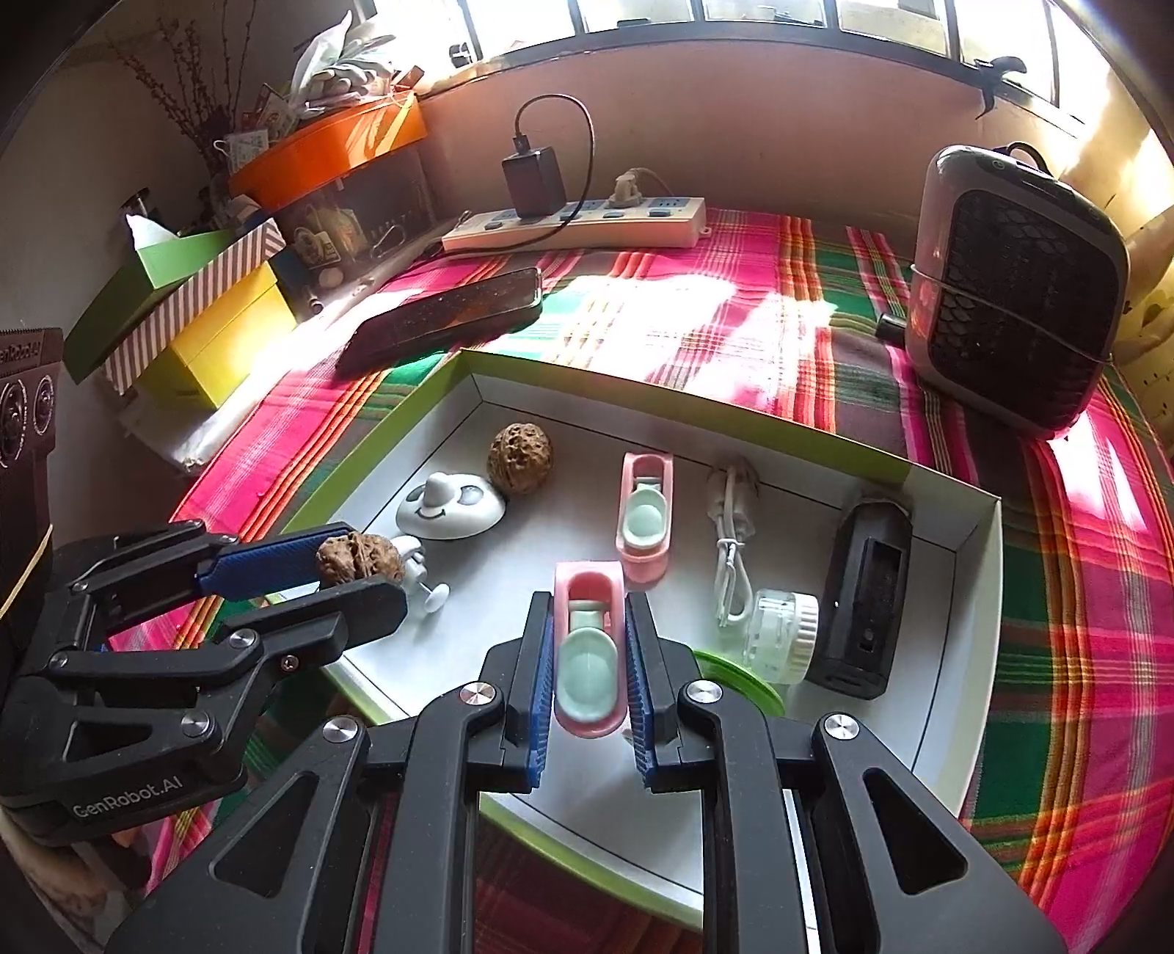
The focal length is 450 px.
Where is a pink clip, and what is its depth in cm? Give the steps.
Position in the image: (646, 485)
Edges: (618, 517), (671, 520)
Apparent size = √((671 - 618)² + (520 - 517)²) = 53 px
Real size ≈ 1.7 cm
Distance = focal length · real size / apparent size = 450 · 1.7 / 53 = 14.4 cm
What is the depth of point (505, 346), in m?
0.27
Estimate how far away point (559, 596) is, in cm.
11.2
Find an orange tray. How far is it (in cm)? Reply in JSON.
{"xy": [320, 153], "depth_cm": 32.3}
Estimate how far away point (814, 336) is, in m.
0.22
